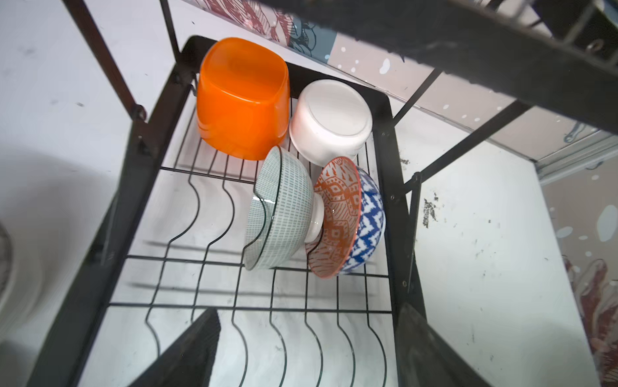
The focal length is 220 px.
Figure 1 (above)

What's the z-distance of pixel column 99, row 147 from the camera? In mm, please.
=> Close to 258 millimeters.
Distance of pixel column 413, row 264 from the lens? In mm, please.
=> Approximately 233 millimeters.
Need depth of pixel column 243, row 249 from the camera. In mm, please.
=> Approximately 247 millimeters.
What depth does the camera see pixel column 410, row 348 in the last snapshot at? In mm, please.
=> Roughly 81 millimeters.
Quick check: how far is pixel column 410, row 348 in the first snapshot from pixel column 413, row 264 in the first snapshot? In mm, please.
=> 169 millimeters or so.
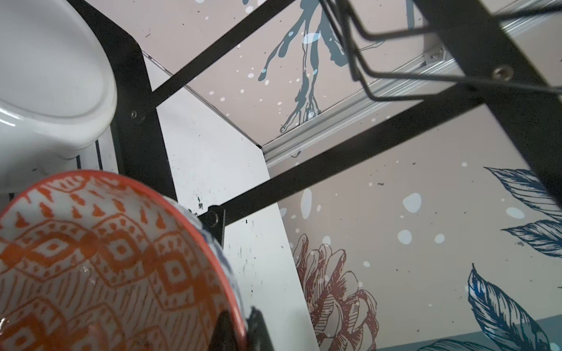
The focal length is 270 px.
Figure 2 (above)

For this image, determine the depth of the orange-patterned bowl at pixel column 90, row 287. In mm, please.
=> It's about 121 millimeters away.
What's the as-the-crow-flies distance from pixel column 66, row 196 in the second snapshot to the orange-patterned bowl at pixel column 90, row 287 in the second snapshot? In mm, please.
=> Close to 52 millimeters.
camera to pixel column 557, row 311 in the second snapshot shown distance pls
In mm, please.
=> Estimated at 440 millimeters.
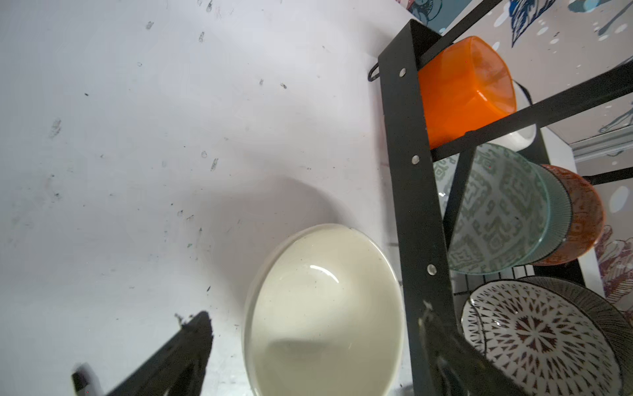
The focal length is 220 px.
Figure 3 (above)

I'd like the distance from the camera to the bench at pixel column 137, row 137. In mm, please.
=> The camera is 169 millimeters from the bench at pixel column 137, row 137.
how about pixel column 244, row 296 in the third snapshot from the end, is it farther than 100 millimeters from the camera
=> yes
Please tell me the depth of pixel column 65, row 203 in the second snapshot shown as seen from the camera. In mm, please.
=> 97 millimeters or so.
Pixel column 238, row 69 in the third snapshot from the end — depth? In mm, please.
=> Close to 226 millimeters.
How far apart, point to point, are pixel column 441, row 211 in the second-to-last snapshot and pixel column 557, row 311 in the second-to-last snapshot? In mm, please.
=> About 174 millimeters.
